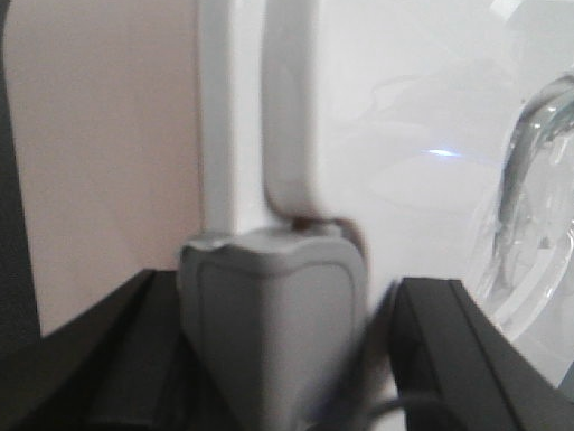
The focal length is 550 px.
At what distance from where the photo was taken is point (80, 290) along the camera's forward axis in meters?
0.130

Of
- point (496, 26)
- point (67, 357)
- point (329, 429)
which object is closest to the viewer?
point (67, 357)

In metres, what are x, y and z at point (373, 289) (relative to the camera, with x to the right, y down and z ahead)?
(0.017, 0.015, 0.112)

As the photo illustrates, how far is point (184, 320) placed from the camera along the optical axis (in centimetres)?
9.5

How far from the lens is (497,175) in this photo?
162 mm

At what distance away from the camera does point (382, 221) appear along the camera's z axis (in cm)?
11.1

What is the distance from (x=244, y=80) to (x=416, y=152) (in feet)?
0.163

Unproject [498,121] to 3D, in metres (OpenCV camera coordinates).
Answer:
(0.058, -0.026, 0.151)

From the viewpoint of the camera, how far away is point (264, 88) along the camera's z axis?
8.8 centimetres

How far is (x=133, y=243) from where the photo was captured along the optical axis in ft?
0.366

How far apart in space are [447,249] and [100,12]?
0.334 feet

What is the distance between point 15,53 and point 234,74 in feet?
0.191

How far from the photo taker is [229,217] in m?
0.091

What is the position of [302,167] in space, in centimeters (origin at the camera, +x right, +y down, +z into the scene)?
(0.3, -0.8, 9.1)

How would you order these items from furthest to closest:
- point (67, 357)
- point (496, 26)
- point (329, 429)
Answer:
point (496, 26)
point (329, 429)
point (67, 357)

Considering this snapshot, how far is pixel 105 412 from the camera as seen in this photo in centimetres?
7.7

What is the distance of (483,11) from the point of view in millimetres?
127

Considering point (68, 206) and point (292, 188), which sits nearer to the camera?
point (292, 188)

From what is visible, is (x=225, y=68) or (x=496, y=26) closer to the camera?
(x=225, y=68)

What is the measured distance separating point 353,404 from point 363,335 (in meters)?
0.016

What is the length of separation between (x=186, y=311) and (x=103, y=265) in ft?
0.120

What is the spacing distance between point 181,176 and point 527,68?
108 mm

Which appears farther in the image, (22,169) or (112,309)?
(22,169)
